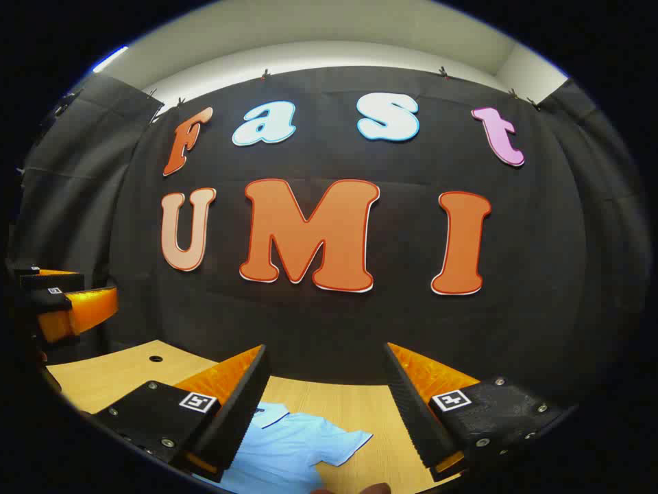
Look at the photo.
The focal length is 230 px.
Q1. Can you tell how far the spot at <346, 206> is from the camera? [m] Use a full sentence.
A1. Relative to the camera, the spot at <346, 206> sits at a depth of 0.529 meters.

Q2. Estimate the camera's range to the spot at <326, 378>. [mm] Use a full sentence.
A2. The range from the camera to the spot at <326, 378> is 548 millimeters.

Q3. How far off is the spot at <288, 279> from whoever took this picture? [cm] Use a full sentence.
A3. Looking through the camera, the spot at <288, 279> is about 55.0 centimeters away.

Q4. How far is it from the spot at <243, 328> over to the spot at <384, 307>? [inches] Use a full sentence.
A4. The actual distance between the spot at <243, 328> and the spot at <384, 307> is close to 15.8 inches.

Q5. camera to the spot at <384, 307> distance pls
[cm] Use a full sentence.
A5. Relative to the camera, the spot at <384, 307> sits at a depth of 52.9 centimeters.

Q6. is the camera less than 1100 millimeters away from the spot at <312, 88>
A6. Yes.

